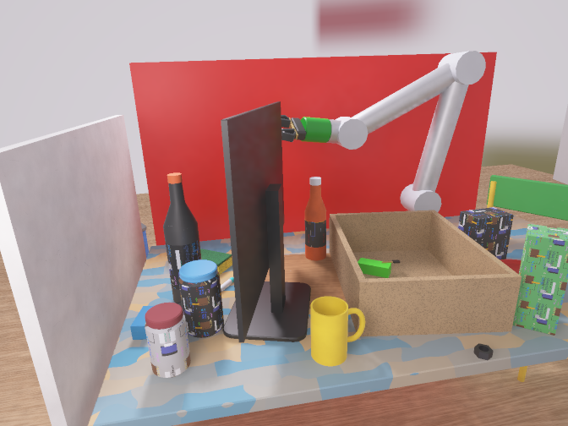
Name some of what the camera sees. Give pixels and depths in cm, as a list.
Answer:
- jar [201,297]: 71.9 cm
- mug [331,330]: 64.5 cm
- bottle [315,223]: 103.1 cm
- block [374,267]: 96.6 cm

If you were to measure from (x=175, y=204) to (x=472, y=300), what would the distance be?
626mm

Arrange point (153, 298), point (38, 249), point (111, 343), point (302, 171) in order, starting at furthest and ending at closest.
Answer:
1. point (302, 171)
2. point (153, 298)
3. point (111, 343)
4. point (38, 249)

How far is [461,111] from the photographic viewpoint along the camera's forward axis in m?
1.448

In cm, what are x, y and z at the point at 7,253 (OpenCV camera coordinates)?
(-33.6, 5.0, 44.9)

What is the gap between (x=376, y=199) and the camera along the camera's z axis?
4.902 ft

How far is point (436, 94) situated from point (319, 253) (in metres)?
0.574

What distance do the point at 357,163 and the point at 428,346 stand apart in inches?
33.03

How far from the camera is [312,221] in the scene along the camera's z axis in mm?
1031

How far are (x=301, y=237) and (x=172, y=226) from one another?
528 millimetres

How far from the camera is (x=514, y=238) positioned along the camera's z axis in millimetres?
1181

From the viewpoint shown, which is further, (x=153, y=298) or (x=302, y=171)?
(x=302, y=171)

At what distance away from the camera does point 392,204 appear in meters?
1.515

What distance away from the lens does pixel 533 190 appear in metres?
1.911

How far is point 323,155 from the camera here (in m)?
1.395

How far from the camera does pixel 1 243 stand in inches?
17.49

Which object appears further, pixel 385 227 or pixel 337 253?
pixel 385 227

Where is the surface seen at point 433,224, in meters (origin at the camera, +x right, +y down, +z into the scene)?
(0.418, 0.032, 1.071)
